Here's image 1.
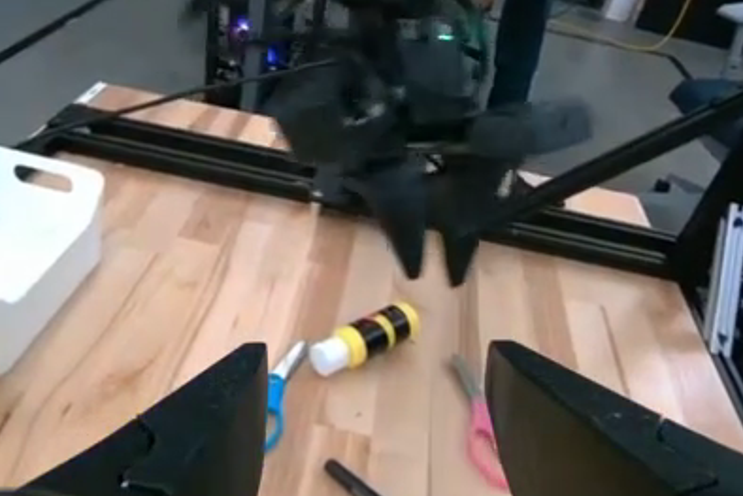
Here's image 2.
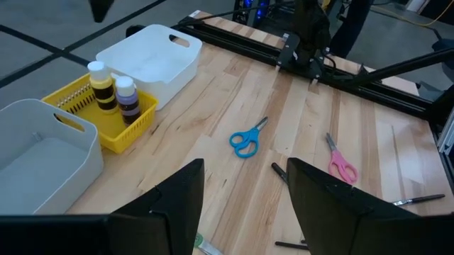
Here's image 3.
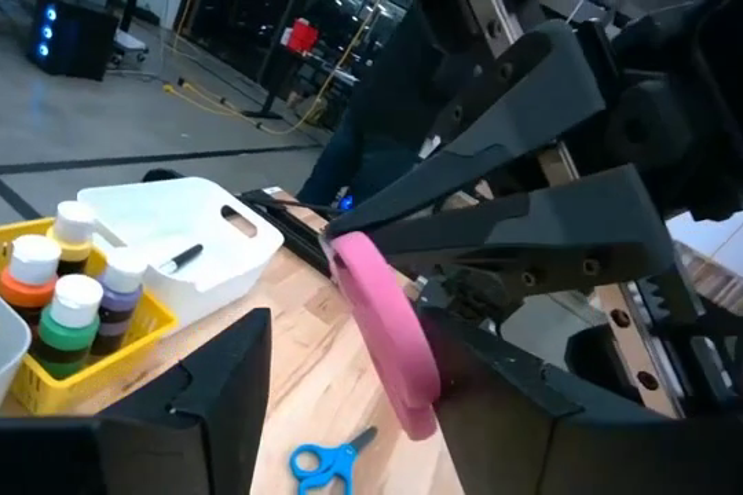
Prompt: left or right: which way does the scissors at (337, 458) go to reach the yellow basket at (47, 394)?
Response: left

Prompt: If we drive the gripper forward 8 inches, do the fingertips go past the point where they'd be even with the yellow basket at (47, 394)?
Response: yes

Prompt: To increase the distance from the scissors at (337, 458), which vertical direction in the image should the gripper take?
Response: up

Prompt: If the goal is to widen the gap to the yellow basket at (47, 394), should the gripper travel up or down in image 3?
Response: up

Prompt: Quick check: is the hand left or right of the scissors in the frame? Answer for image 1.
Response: left

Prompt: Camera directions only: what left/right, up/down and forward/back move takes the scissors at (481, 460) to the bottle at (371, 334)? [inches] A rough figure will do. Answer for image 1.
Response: 3 to the left; 4 up; 2 forward

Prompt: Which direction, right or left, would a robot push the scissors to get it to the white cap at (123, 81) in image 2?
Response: left

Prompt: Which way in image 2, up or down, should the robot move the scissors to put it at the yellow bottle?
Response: up

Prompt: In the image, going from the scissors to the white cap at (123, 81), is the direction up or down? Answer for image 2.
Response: up

